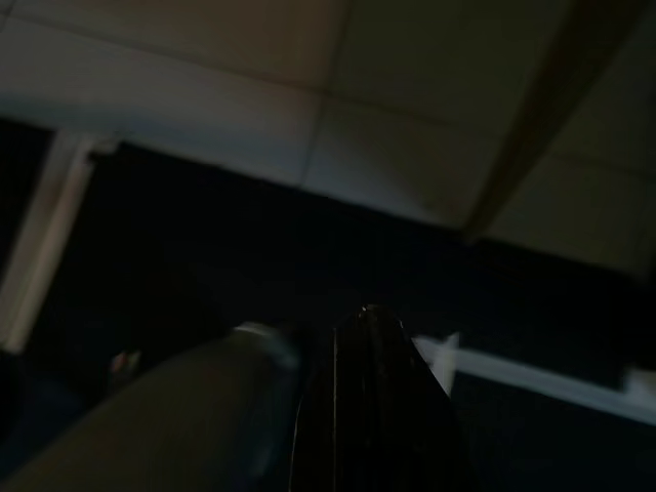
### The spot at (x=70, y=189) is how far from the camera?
69.1 cm.

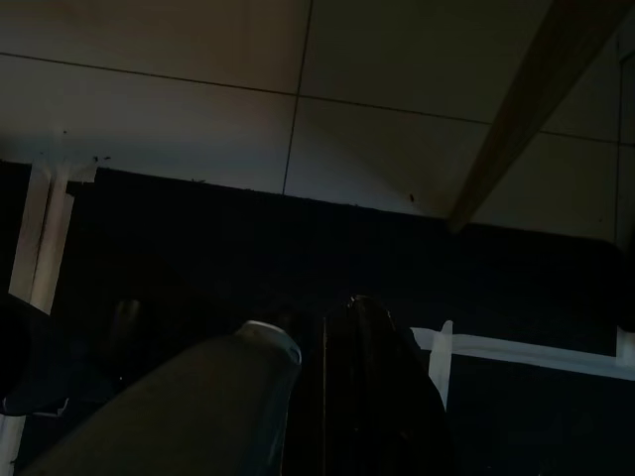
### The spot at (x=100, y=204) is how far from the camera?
67.6 cm.

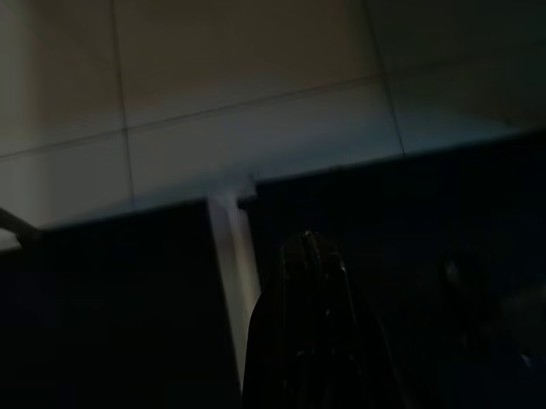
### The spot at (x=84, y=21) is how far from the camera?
86.6 cm.

